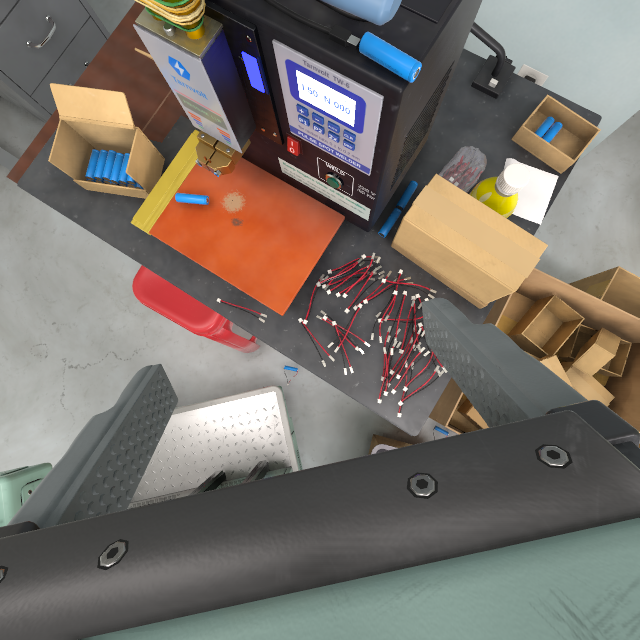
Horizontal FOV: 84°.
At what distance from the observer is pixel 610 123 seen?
3.503 ft

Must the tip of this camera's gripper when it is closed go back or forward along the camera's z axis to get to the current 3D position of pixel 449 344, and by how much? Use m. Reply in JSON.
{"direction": "back", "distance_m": 0.031}

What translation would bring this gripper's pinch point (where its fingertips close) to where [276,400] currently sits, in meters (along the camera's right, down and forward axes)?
(-0.130, 0.246, 0.994)

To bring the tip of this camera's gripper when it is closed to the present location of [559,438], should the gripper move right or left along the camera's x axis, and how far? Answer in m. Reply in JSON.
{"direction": "right", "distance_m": 0.049}

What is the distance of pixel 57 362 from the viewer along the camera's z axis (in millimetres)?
1363

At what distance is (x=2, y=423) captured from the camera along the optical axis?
1.344 m

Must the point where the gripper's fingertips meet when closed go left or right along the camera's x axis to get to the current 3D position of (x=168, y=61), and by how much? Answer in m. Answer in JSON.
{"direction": "left", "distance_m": 0.137}

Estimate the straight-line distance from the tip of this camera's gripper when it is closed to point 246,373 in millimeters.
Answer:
1214

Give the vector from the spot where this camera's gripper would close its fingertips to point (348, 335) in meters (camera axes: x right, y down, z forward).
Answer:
(0.056, 0.011, 0.415)

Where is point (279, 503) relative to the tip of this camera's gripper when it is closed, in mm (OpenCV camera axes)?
(4, 16, -93)

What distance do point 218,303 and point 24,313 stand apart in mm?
1280

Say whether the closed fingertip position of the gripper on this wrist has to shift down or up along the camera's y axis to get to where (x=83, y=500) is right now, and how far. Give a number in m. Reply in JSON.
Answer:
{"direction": "down", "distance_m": 0.032}

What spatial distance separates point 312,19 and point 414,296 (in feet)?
1.255

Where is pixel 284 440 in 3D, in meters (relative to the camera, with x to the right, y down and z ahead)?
(-0.113, 0.384, 1.129)

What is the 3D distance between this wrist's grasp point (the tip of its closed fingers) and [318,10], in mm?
303

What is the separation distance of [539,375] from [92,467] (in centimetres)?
12.2

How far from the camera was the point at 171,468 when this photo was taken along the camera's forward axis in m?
1.135

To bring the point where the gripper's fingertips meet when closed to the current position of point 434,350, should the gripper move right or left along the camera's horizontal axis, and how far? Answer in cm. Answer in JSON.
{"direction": "right", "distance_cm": 5.6}

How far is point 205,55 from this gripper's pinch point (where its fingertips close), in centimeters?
31.5

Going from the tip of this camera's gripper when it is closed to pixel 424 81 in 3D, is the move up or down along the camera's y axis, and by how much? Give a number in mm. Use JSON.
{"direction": "up", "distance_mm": 235}
